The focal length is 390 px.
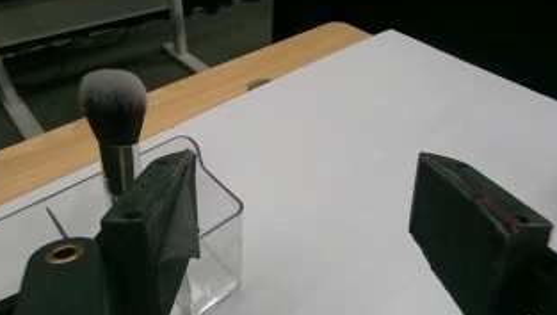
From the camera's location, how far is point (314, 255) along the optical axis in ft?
0.984

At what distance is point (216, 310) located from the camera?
0.262 metres

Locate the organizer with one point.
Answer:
(219, 216)

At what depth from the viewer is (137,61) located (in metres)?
1.833

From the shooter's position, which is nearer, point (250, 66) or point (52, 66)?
point (250, 66)

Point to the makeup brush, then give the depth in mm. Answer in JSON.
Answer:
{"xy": [113, 127], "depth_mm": 182}

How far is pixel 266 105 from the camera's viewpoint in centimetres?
44.1

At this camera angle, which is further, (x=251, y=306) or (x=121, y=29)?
(x=121, y=29)

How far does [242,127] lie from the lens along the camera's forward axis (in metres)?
0.410

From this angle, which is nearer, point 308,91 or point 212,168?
point 212,168

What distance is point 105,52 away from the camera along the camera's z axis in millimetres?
1879

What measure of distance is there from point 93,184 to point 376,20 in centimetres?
103.5

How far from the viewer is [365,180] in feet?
1.193

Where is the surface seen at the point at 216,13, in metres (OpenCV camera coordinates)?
(-0.376, -0.867, 2.322)

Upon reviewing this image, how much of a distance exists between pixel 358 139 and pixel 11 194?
0.339 meters

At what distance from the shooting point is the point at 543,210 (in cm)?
35.0

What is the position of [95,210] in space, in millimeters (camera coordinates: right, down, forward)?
(-103, 30, 213)

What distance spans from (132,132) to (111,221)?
13.1 centimetres

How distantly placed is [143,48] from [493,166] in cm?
186.0
